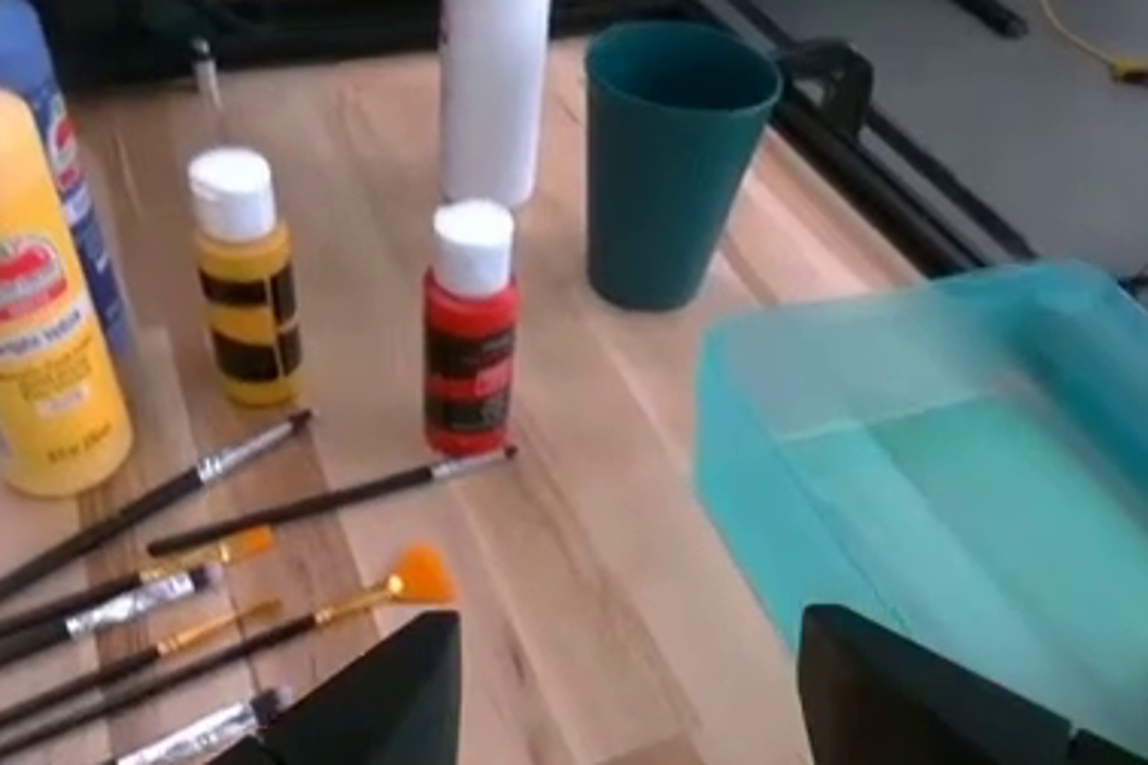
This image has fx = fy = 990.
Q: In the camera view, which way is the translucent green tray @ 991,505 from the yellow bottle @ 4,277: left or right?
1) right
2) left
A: 1
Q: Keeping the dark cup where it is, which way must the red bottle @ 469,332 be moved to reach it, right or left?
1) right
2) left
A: 1
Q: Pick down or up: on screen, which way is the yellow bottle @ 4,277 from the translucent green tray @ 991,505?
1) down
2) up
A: 2
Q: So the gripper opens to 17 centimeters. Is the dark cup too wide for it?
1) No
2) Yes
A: 1
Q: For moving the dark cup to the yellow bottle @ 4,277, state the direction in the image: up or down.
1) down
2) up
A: 1
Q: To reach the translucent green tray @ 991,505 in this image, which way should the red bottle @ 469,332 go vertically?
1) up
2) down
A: 2
